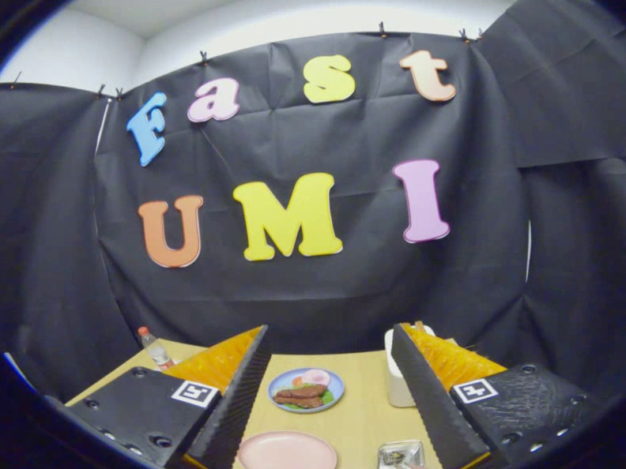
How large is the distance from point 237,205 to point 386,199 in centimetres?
49.3

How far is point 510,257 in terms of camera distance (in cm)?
71.1

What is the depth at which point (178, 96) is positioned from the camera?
799 millimetres

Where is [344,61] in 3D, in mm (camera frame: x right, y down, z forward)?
(100, -747, 738)

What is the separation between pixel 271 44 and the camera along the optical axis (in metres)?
0.747

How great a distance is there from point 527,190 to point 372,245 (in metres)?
0.630

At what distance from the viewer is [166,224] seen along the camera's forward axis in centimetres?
85.6

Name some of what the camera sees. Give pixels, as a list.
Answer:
- plate (288, 459)
- small wire cutlery holder (401, 459)

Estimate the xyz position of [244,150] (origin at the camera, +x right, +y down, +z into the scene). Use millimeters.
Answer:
(-238, -323, 802)

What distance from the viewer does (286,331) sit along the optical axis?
0.864m

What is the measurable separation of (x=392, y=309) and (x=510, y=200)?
0.613 m

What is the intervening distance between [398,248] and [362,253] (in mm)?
120

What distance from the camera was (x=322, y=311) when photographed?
2.766ft

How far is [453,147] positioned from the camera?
70.7 cm

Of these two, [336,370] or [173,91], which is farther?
[173,91]

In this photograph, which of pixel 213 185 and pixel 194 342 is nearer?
pixel 213 185

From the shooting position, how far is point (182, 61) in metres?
0.798

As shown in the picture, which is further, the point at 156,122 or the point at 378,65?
the point at 156,122
